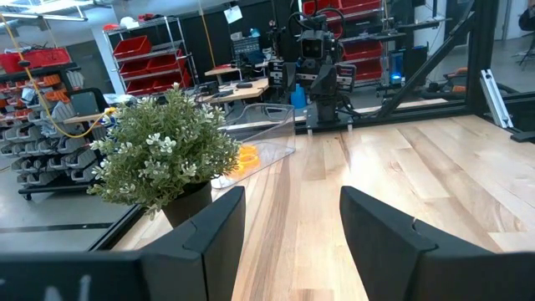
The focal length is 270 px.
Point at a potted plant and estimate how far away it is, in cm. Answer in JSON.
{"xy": [165, 147], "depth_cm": 31.2}
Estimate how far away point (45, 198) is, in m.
2.849
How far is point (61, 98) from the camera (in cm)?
243.4
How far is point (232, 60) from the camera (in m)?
4.333
